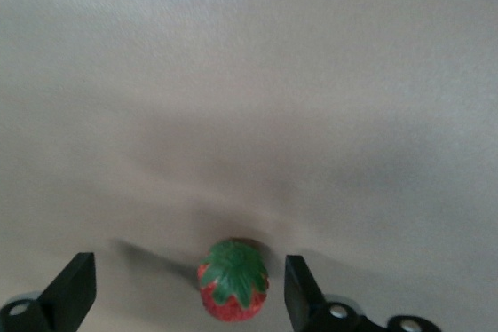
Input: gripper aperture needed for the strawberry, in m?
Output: 0.029
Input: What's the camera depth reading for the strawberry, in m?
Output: 0.140
